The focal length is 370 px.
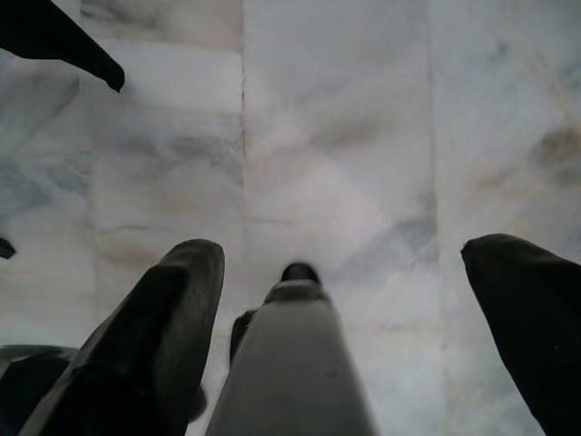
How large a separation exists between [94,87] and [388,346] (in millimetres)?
663

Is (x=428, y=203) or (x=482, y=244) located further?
(x=428, y=203)

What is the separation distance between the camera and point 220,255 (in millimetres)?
104

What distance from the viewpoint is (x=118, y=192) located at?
0.623m

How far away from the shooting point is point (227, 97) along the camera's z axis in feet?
2.056

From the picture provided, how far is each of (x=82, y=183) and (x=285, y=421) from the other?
2.196ft

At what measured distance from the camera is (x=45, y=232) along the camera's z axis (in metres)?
0.626

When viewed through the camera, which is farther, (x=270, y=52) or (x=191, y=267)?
(x=270, y=52)

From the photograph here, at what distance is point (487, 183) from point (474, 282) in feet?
1.949

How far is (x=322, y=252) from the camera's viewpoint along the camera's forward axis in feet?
2.049

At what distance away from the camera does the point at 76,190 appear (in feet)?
2.053

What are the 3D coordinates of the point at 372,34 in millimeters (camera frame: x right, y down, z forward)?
(135, -303, 633)

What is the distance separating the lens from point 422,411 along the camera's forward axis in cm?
61.5

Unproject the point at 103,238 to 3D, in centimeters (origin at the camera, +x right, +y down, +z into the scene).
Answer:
(-32.3, 4.5, 62.5)

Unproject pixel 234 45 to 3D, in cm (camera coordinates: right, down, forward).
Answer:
(-9.8, -27.6, 61.3)

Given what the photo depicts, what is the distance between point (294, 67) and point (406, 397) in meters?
0.590

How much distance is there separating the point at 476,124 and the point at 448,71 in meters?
0.103

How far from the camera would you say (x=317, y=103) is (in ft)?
2.082

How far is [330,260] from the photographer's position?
0.623 metres

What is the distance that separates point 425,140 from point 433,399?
1.423ft
